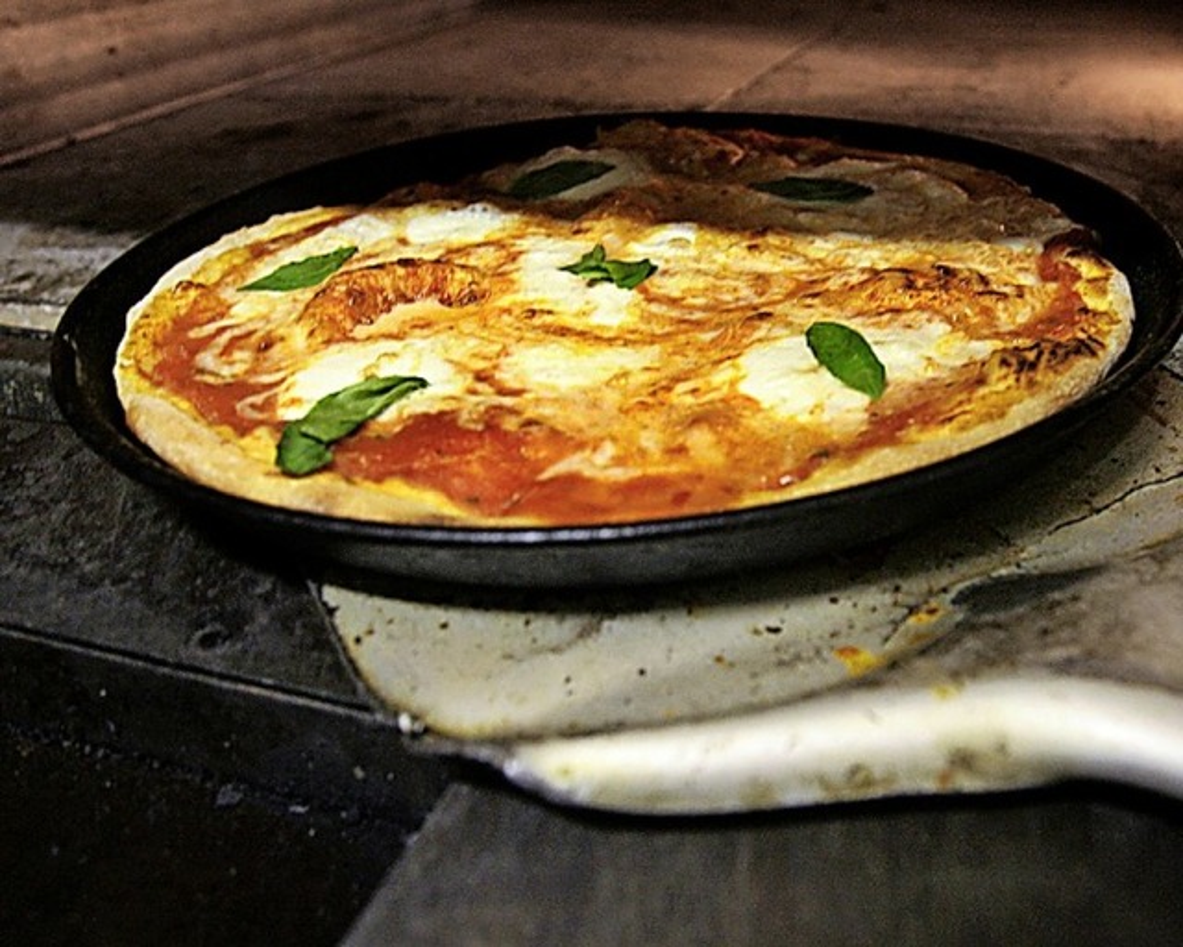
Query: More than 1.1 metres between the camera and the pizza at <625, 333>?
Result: nope
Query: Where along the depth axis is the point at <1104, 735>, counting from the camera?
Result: about 46.3 centimetres
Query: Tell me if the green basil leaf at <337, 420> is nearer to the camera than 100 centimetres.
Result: yep
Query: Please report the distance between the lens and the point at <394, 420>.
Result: about 56.1 centimetres
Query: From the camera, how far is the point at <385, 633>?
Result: about 53.6 centimetres
